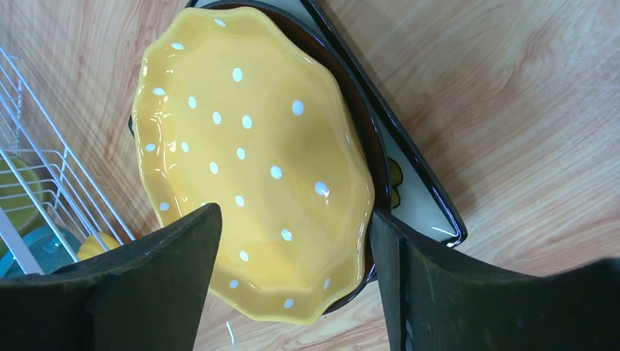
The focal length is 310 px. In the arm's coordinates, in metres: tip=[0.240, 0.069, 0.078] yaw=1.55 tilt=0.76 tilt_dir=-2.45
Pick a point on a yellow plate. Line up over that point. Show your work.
Yellow plate: at (248, 146)
Spot straight below the gripper: (321, 193)
Error right in the image ~ -0.051 m
Error up in the image ~ 0.020 m
Image right, in the arm's axes = (cos(yaw), sin(yaw)) = (cos(1.55), sin(1.55)) = (0.021, 1.000)
Image up, in the arm's axes = (-sin(yaw), cos(yaw)) = (-1.000, 0.021)
Move = error right * image right + error up * image up = -0.051 * (0.021, 1.000) + 0.020 * (-1.000, 0.021) = (-0.021, -0.051) m
New position = tip + move = (0.240, 0.069) + (-0.021, -0.051) = (0.219, 0.018) m
Length of the move = sqrt((-0.021)**2 + (-0.051)**2) = 0.055 m
Lined up before the move (within 0.02 m)? 0.055 >= 0.02, so no
